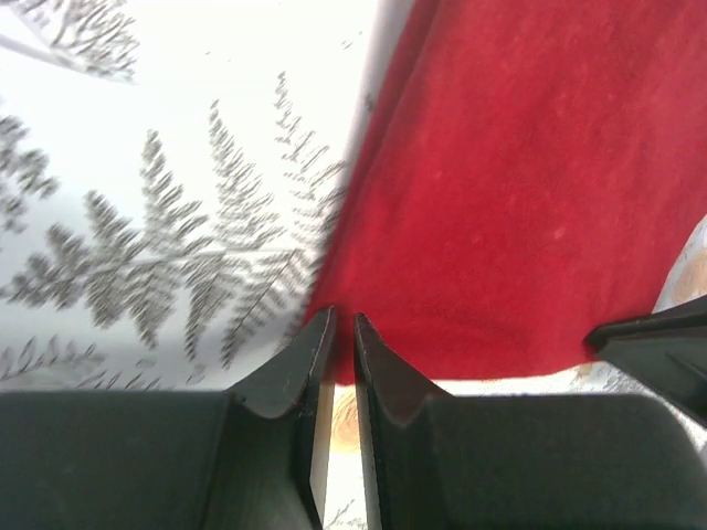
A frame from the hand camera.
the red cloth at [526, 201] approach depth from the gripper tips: 5.3 cm.
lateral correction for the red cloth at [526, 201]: Right.
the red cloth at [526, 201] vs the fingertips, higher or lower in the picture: Higher.
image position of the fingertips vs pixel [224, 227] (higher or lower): Lower.
